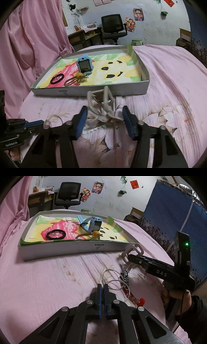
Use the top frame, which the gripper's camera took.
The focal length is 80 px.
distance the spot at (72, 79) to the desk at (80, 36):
86.7 cm
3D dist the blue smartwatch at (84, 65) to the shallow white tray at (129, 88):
13.2 cm
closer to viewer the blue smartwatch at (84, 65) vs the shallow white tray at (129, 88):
the shallow white tray
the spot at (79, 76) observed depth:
19.2 cm
